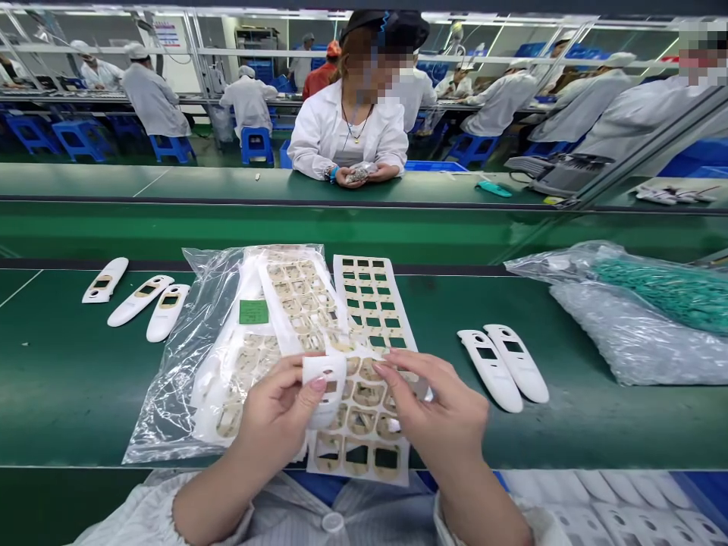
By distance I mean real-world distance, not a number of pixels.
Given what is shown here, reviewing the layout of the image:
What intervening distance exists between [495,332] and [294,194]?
0.917 m

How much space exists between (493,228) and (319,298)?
158.3cm

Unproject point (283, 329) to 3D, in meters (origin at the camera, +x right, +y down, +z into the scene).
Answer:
(-0.119, 0.114, 0.338)

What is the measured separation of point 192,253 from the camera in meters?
0.362

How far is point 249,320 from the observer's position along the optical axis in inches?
12.95

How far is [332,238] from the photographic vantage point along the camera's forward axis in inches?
50.94

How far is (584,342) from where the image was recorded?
0.509 m

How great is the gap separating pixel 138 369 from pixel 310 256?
373 millimetres

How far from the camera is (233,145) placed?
2932mm

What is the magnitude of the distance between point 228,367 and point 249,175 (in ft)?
3.215

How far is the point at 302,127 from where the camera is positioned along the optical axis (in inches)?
32.20

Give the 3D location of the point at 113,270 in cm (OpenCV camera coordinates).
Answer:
(-47.2, -0.6, 34.1)

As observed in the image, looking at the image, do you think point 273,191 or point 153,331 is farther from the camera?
point 273,191

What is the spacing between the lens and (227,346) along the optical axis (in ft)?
0.982

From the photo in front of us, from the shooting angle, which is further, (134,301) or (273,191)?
(273,191)

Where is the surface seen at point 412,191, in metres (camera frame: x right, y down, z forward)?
(0.168, -0.405, 0.962)

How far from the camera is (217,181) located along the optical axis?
85.1cm

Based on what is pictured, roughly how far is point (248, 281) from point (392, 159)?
2.953 ft

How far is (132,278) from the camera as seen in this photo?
0.356 meters

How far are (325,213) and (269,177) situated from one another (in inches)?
14.18
